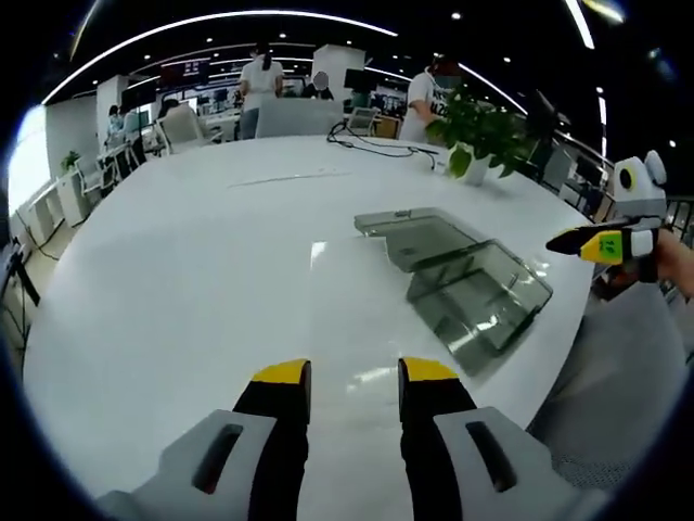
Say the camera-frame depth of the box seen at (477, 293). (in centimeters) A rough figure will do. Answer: About 25 centimeters.
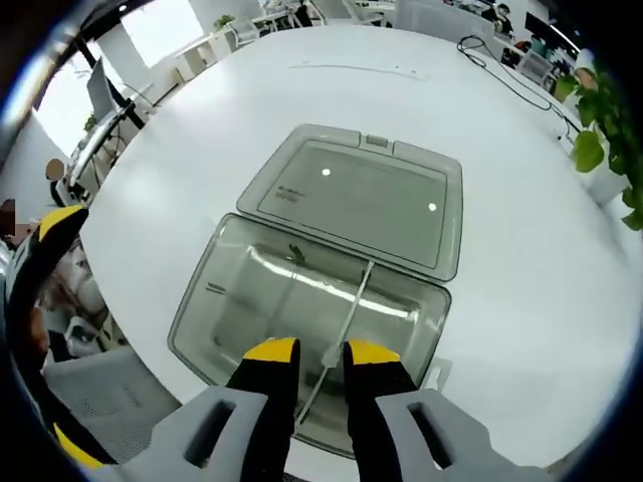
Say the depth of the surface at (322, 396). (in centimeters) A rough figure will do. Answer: About 13 centimeters.
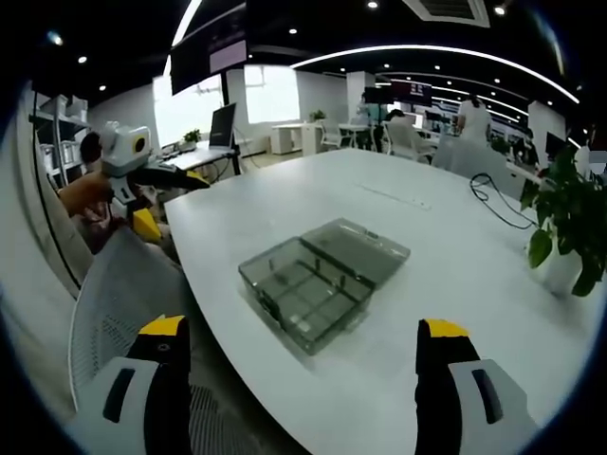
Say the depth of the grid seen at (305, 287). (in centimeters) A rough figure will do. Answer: About 30 centimeters.
